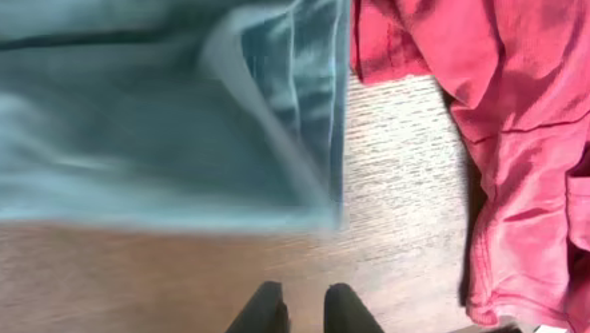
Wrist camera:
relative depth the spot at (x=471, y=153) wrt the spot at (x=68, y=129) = 51 mm
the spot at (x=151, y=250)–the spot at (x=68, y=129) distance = 78 mm
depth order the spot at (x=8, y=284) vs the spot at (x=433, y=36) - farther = the spot at (x=8, y=284)
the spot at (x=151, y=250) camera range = 216 mm
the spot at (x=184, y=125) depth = 168 mm
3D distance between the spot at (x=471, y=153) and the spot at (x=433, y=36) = 83 mm
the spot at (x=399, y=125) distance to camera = 203 mm
